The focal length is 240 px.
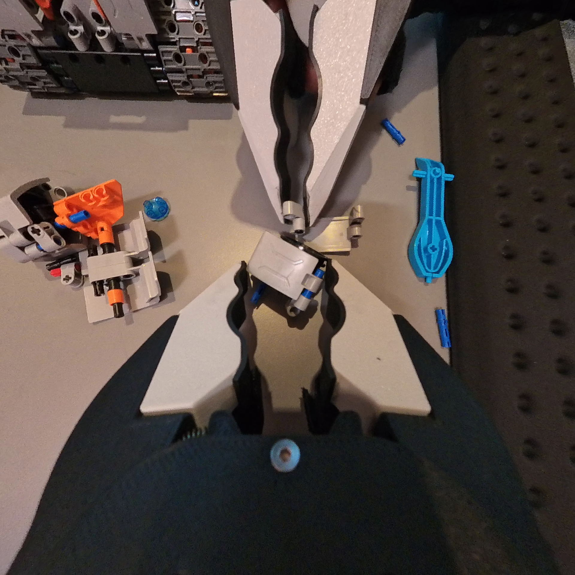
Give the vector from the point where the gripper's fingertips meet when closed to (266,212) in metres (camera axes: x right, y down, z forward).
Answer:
(-0.015, -0.038, 0.020)

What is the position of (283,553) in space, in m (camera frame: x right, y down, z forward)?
(-0.001, 0.042, 0.038)

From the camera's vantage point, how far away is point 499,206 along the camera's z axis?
0.516 feet

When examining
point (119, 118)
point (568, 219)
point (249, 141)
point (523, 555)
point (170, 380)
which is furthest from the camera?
point (119, 118)

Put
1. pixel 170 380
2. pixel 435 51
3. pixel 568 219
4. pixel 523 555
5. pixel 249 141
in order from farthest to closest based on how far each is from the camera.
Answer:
pixel 435 51 > pixel 568 219 > pixel 249 141 > pixel 170 380 > pixel 523 555

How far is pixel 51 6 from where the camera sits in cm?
14.1

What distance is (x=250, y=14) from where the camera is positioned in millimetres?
109

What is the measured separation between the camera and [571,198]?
0.161 meters

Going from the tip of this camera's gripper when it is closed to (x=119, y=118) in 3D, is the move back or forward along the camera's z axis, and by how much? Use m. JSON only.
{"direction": "forward", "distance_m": 0.032}

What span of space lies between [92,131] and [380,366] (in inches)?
9.76

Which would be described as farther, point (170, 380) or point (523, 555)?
point (170, 380)

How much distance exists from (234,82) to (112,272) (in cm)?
12.4

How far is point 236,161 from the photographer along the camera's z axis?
180mm

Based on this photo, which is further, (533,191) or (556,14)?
(556,14)

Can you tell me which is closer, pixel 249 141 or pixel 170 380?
pixel 170 380

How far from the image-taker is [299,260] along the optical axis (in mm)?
122

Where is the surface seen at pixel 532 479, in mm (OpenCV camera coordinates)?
(123, 96, 121)

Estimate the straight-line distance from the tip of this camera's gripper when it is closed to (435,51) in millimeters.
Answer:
242

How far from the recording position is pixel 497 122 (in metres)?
0.173

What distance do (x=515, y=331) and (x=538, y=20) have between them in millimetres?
266

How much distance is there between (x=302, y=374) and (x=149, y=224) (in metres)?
0.142

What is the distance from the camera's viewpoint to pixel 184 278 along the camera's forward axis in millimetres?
158

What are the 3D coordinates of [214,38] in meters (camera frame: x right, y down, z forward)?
(-0.035, -0.121, 0.117)

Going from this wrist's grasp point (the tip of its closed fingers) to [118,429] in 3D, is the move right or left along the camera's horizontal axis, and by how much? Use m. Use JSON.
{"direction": "left", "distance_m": 0.040}

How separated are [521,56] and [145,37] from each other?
0.273m

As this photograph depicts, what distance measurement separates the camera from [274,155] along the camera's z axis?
5.15 inches

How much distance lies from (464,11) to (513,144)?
5.31 inches
